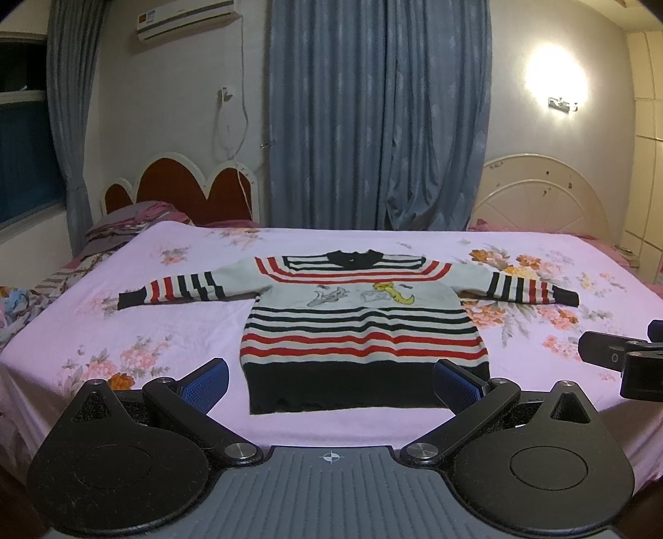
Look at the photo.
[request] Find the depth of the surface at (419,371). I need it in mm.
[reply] Maybe 452 millimeters.
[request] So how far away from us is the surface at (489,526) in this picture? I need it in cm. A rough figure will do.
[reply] Approximately 4 centimeters.
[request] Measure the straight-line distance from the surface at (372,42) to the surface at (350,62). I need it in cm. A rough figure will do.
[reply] roughly 21 centimeters
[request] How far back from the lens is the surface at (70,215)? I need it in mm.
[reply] Its depth is about 1634 millimeters.
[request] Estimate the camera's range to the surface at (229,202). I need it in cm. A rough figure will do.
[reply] The camera is 204 centimeters from the surface at (229,202).
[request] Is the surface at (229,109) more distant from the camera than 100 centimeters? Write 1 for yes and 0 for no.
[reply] 1
